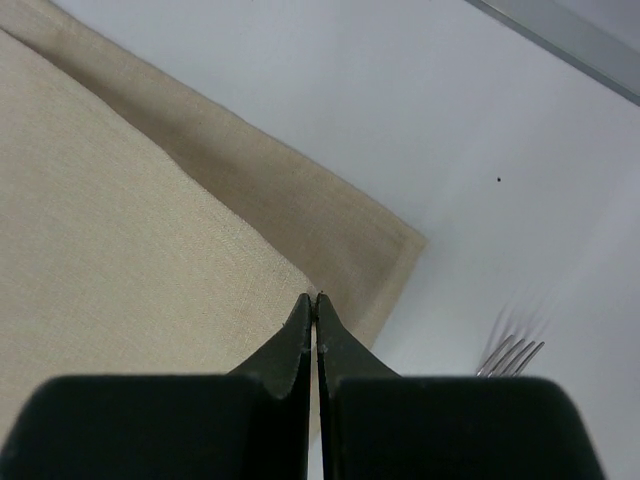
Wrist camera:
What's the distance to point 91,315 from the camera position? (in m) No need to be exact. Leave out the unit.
0.25
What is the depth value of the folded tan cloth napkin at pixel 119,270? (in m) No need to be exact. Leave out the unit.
0.24
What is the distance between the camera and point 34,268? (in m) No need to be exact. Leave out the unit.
0.24
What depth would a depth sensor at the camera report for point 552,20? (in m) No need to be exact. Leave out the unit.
0.23
